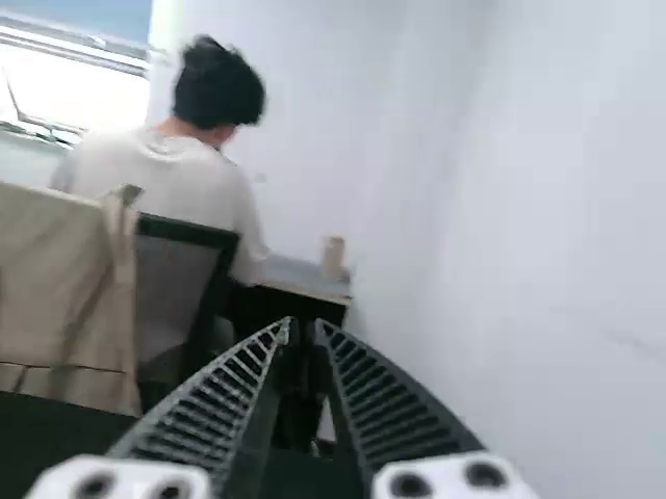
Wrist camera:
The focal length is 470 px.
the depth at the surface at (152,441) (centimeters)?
8.3 centimeters, roughly.
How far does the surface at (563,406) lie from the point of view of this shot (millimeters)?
740 millimeters, roughly.
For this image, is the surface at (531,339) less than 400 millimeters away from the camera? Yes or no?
No
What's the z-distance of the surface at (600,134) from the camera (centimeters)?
Its depth is about 76.6 centimeters.
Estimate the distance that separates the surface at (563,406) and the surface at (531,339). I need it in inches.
Around 5.3 inches.
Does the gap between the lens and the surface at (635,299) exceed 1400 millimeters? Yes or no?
No
